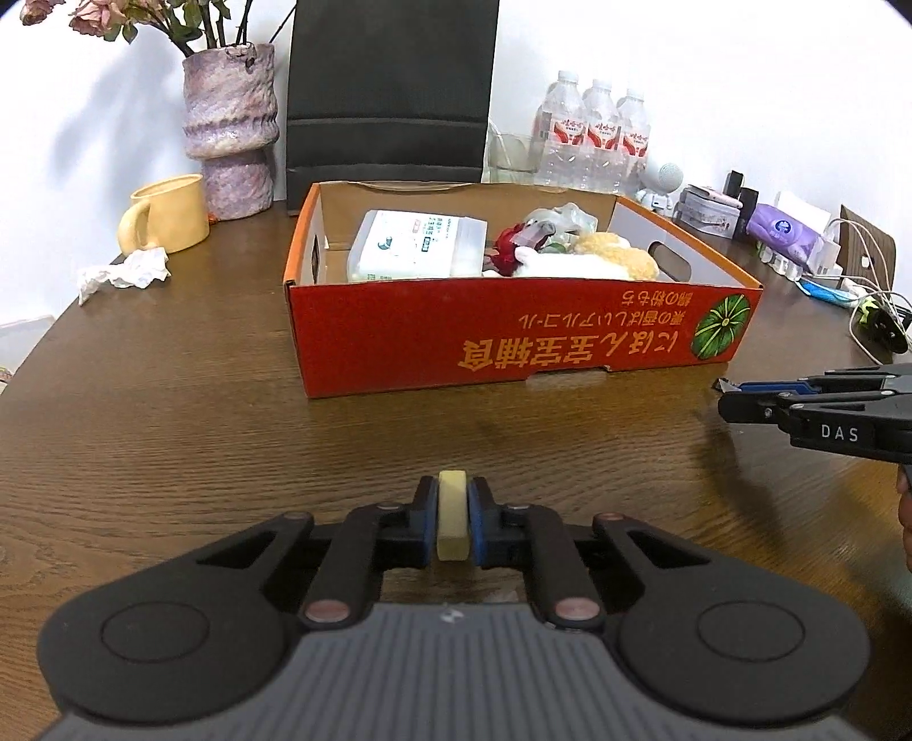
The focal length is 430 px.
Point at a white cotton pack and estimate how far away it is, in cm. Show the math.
Location: (394, 245)
Endpoints: (351, 246), (484, 240)
Apparent span = √((484 - 351)² + (246 - 240)²) = 133 px
True span ≈ 8.5 cm
Depth = focal length × true span / apparent span = 430 × 8.5 / 133 = 27.5 cm
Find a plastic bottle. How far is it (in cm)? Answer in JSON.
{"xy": [562, 127], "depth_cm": 54.1}
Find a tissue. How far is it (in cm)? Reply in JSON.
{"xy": [143, 266], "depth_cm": 33.2}
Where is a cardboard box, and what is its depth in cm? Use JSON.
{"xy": [387, 336], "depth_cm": 21.2}
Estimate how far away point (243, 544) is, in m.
0.078
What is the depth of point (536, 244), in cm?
31.3
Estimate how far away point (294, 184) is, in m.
0.468
